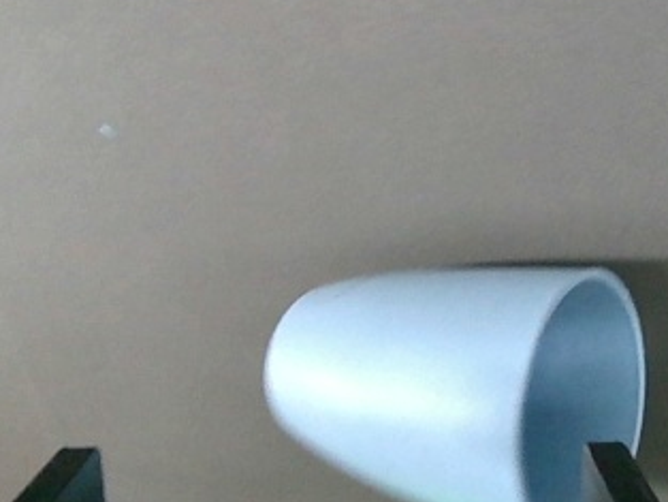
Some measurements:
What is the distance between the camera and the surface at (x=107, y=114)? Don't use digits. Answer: fifteen inches
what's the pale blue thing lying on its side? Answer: it's a cup with its open end facing right.
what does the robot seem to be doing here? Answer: reaching to pick something up
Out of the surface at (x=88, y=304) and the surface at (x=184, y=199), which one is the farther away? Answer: the surface at (x=88, y=304)
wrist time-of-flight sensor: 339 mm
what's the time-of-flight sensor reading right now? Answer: 339 mm
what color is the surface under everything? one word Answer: brown
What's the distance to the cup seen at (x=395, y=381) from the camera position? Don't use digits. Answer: nine inches
